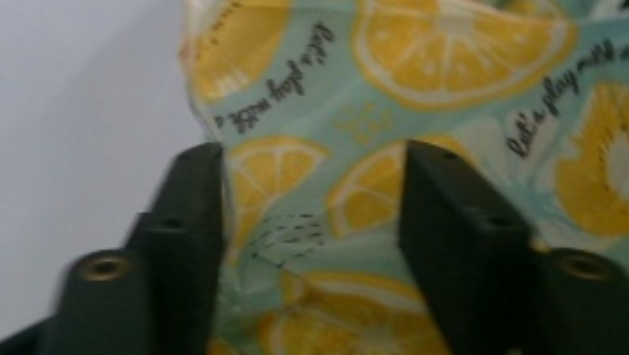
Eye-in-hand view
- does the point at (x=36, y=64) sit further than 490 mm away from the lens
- no
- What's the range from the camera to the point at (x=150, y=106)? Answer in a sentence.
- That's 213 mm.
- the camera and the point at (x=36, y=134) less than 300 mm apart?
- yes
